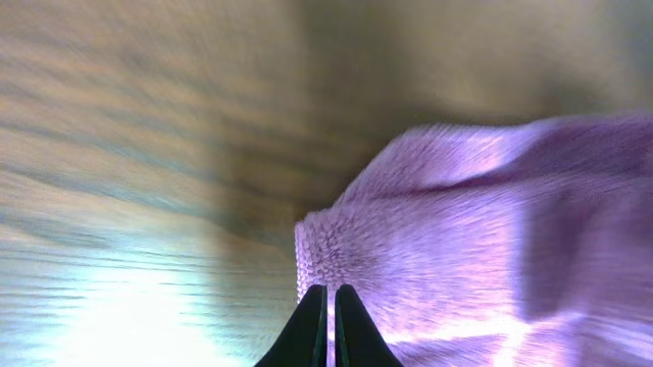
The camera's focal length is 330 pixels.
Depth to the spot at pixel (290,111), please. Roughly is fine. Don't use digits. fourteen centimetres
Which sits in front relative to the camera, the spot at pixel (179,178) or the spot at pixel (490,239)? the spot at pixel (179,178)
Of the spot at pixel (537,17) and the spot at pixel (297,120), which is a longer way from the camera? the spot at pixel (537,17)
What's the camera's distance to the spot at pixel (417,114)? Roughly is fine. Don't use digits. fifteen centimetres
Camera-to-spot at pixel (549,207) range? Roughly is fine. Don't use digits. sixteen centimetres
